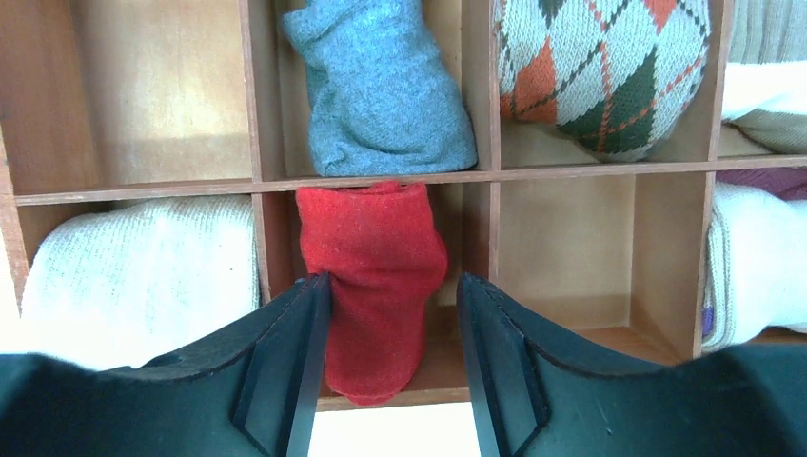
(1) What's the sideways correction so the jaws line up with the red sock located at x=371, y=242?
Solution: left: 0.3in
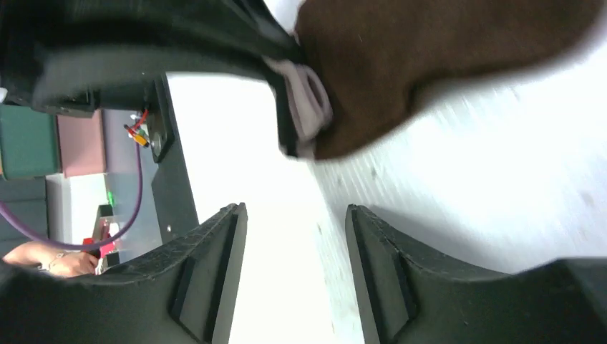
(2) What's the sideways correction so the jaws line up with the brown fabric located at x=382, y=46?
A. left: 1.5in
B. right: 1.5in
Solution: B.
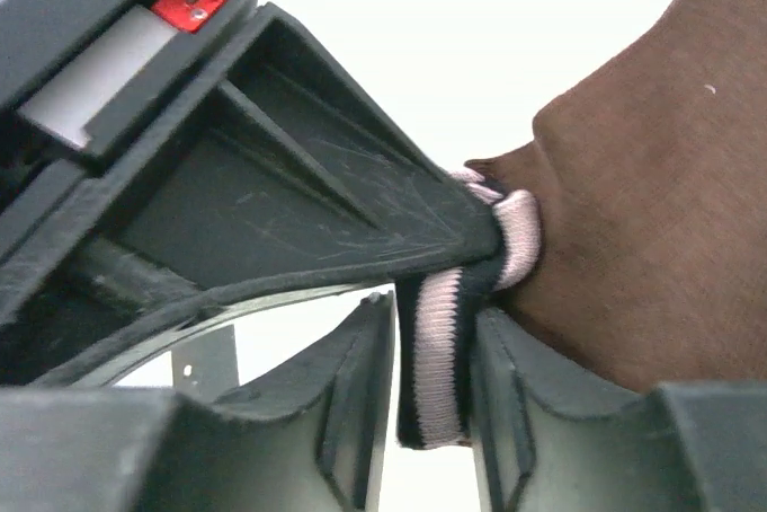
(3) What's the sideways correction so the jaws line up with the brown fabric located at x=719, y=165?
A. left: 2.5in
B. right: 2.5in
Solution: B.
